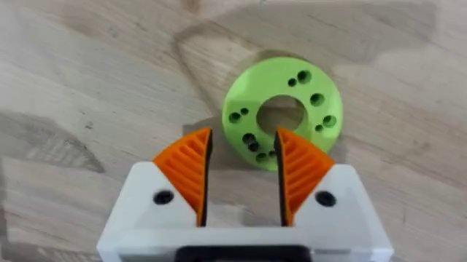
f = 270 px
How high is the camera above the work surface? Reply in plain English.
It's 21.0 centimeters up.
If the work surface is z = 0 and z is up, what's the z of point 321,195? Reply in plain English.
It's 11.0 centimeters up.
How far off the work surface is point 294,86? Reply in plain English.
It's 2.0 centimeters up.
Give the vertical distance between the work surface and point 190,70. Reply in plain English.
It's 0.0 centimeters up.
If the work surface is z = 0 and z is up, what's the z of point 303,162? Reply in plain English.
It's 8.2 centimeters up.
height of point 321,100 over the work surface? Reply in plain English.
It's 1.8 centimeters up.
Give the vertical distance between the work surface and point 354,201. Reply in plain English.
It's 11.5 centimeters up.
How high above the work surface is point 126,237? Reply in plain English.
Its height is 13.7 centimeters.
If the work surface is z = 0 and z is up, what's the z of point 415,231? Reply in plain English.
It's 0.0 centimeters up.
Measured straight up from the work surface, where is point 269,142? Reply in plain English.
It's 2.0 centimeters up.
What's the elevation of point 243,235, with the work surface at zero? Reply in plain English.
Its height is 13.7 centimeters.
